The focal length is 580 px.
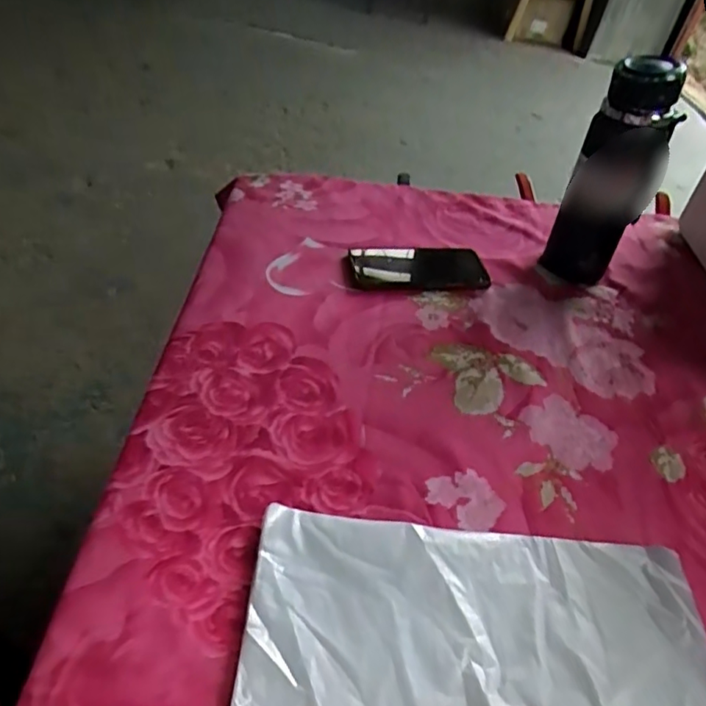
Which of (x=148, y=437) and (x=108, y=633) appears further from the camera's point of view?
(x=148, y=437)

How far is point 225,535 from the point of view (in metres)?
0.42

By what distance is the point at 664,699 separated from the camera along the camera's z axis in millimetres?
358

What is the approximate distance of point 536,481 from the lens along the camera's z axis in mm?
485

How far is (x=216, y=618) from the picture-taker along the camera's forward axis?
0.38m

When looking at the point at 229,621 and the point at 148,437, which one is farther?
the point at 148,437

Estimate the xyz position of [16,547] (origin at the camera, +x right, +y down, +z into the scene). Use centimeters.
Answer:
(-59.3, 34.3, 100.6)

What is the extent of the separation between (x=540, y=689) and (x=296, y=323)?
1.243ft

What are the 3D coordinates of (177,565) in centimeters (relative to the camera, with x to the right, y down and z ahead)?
(-12.2, 14.8, 39.7)

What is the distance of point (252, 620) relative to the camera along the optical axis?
0.37 metres

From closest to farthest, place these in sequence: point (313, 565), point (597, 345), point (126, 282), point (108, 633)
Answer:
point (108, 633) < point (313, 565) < point (597, 345) < point (126, 282)

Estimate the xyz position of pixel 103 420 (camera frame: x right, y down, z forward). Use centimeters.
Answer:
(-51.9, 14.0, 119.2)

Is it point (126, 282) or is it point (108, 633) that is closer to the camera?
point (108, 633)

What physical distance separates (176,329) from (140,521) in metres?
0.21

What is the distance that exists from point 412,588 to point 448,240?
461mm

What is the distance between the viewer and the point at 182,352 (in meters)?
0.56

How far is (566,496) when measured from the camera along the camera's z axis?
1.560ft

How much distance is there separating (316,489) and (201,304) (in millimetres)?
251

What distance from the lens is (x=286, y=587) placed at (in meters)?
0.39

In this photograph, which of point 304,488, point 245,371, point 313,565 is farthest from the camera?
point 245,371

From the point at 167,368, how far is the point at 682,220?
28.68 inches

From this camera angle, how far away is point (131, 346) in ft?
4.77

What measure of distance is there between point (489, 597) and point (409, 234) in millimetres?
467
